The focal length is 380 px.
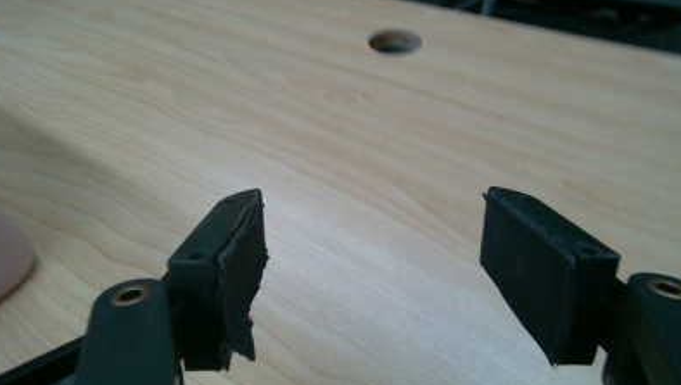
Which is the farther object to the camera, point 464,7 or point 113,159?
point 464,7

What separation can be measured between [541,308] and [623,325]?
1.4 centimetres

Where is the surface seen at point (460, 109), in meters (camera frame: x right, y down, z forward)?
(0.088, -0.061, 0.274)

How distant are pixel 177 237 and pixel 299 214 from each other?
0.070 metres

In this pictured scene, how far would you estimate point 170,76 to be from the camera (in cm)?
32.7

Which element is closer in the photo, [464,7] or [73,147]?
[73,147]

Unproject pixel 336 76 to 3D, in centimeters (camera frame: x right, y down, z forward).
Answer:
(-0.4, -9.7, 31.2)

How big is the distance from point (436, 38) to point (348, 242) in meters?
0.236

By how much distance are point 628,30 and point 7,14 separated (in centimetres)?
201.4

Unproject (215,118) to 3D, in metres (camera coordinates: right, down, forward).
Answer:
(-0.095, -0.056, 0.284)

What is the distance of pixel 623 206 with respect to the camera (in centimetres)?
20.9

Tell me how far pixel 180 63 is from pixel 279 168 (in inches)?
6.96

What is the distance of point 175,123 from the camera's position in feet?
0.927

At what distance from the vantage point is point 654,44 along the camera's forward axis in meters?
1.477

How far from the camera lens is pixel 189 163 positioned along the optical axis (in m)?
0.254

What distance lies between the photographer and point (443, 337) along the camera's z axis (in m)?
0.169

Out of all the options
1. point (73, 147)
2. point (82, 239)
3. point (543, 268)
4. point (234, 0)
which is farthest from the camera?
point (234, 0)

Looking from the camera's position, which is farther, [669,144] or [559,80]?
[559,80]

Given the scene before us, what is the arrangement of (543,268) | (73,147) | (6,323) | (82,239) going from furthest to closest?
(73,147) > (82,239) > (6,323) > (543,268)

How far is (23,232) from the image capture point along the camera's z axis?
0.207 meters

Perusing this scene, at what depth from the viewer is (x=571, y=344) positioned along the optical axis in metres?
0.070

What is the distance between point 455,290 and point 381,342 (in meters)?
0.045

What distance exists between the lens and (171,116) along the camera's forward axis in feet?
0.949
